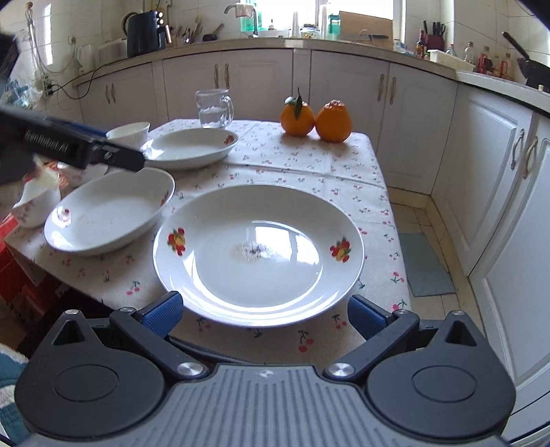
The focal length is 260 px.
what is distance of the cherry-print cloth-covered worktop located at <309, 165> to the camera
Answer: The camera's distance to the cherry-print cloth-covered worktop located at <309, 165> comes out to 0.419 meters.
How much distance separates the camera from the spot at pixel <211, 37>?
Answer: Looking through the camera, the spot at pixel <211, 37> is about 1.341 meters away.
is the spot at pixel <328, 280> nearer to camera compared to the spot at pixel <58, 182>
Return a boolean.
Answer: true
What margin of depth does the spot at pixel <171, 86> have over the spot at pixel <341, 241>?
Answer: The difference in camera distance, the spot at pixel <171, 86> minus the spot at pixel <341, 241>, is 0.995 meters.
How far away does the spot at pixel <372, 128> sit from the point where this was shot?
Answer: The scene depth at the spot at pixel <372, 128> is 1.137 meters.
